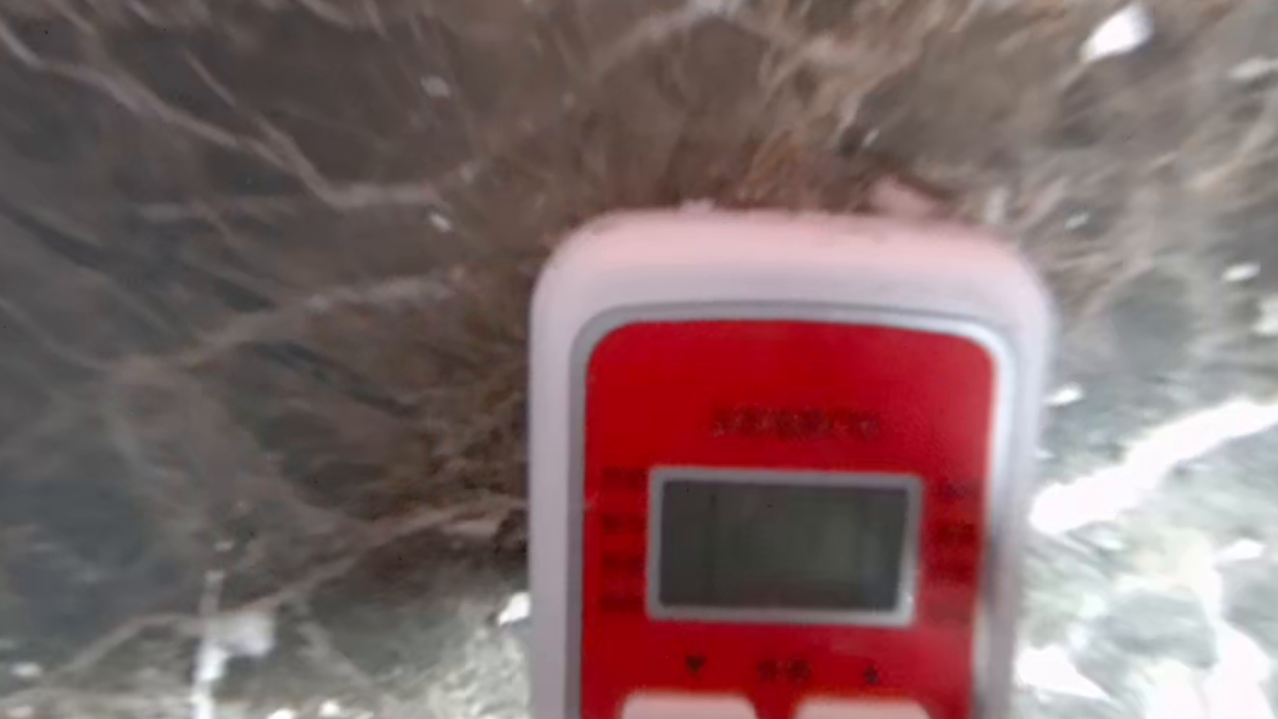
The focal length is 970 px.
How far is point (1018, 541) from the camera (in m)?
0.103
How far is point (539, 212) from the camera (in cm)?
11.3
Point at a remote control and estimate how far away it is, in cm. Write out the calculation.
Location: (779, 689)
Edge pixels: (531, 677), (1012, 678)
Size in the image = √((1012 - 531)² + (678 - 677)²) = 481 px
True size ≈ 5.3 cm
Distance from the camera = focal length × true size / size in the image = 970 × 5.3 / 481 = 10.7 cm
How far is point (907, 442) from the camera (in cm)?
10.1
